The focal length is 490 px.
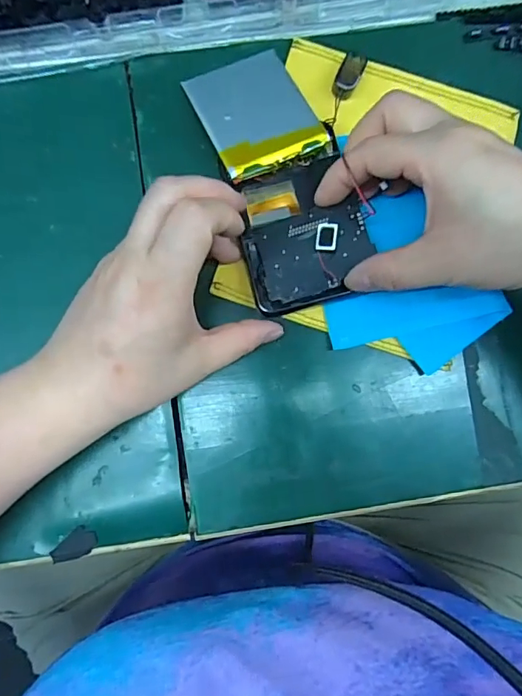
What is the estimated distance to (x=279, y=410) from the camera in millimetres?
294

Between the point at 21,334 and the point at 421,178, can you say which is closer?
the point at 421,178

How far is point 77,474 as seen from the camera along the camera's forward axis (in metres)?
0.290

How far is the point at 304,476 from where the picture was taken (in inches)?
11.56

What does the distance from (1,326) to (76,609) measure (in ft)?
0.871

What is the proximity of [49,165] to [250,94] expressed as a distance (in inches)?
5.15

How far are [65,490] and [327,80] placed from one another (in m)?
0.296

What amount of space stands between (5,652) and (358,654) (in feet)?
1.429

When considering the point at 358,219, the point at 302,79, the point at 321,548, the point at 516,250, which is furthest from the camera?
the point at 321,548

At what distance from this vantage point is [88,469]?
288 millimetres

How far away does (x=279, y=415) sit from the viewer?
294 millimetres

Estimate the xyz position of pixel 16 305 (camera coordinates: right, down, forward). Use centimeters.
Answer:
(-14.9, -2.6, 29.9)

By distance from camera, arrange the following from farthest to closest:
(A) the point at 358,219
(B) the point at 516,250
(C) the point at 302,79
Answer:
1. (C) the point at 302,79
2. (A) the point at 358,219
3. (B) the point at 516,250

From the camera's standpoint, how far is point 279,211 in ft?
0.976

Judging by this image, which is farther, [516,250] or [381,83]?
[381,83]

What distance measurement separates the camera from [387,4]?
1.035 feet

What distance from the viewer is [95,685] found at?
22.1 cm

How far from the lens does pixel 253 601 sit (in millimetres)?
268

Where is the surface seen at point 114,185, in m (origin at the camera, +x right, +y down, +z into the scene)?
(-0.090, -0.100, 0.301)

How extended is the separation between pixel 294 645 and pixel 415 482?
0.117 metres

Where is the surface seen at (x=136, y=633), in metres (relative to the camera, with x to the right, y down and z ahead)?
(-0.063, 0.146, 0.249)

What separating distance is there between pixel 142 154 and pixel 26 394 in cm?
16.2
